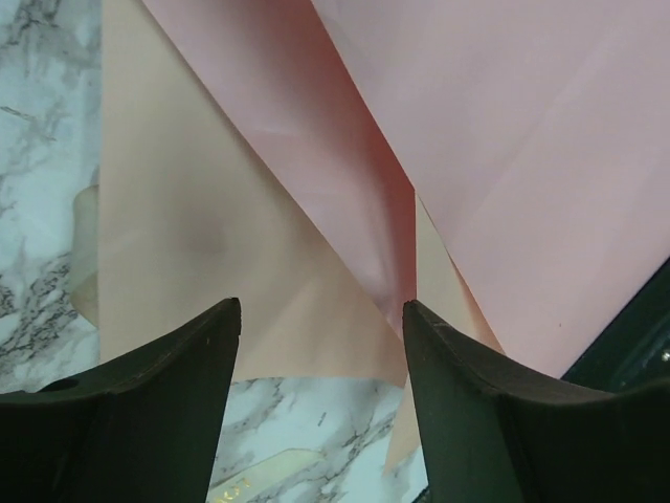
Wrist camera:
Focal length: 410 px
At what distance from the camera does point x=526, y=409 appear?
approximately 0.054 meters
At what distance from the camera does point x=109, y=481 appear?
approximately 0.066 meters
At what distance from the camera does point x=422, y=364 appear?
approximately 0.117 meters
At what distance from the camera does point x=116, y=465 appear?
approximately 0.067 meters
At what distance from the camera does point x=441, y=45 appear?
approximately 0.166 meters
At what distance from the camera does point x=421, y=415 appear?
approximately 0.120 meters
